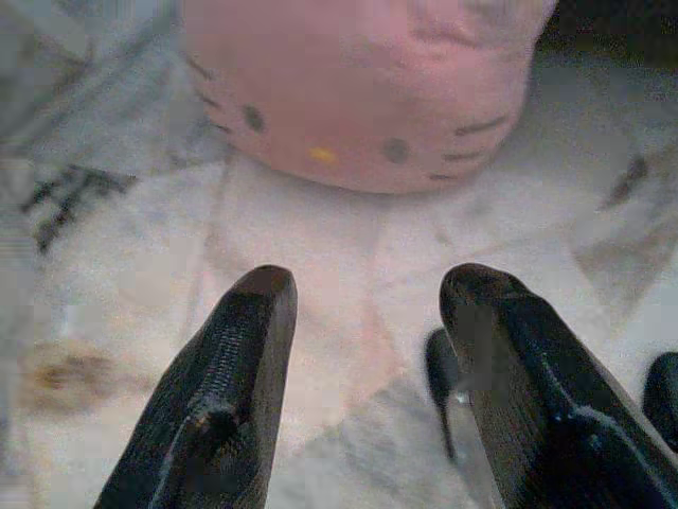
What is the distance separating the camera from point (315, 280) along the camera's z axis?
663 millimetres

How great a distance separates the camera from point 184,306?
67.4 centimetres

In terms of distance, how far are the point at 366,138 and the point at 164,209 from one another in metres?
0.385

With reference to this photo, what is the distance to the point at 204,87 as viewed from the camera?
59.5 centimetres

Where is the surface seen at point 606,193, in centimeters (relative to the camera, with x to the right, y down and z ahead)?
(40.9, -9.2, 66.5)

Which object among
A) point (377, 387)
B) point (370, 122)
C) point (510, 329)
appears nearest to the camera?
point (510, 329)

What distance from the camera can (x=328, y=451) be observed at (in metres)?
0.611

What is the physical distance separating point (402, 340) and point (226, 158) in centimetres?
41.5

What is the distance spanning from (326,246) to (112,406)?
411mm

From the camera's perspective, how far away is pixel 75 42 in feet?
2.625

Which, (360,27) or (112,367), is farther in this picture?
(112,367)

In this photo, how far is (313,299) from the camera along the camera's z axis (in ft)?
2.156

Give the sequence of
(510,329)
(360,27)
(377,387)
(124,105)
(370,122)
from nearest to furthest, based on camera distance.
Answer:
(510,329) < (360,27) < (370,122) < (377,387) < (124,105)

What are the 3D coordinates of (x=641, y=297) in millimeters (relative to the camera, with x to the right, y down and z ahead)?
(428, 64, 613)

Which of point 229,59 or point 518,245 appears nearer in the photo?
point 229,59

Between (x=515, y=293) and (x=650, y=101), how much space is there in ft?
2.966

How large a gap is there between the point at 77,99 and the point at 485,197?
2.526ft

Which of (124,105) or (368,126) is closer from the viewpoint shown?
(368,126)

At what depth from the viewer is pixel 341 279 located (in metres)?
0.659

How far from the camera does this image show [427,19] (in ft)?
1.371

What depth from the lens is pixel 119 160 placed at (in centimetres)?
77.7

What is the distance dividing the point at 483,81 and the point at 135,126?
0.626 m

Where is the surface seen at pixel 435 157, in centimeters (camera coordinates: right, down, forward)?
(12.0, -12.3, 55.6)
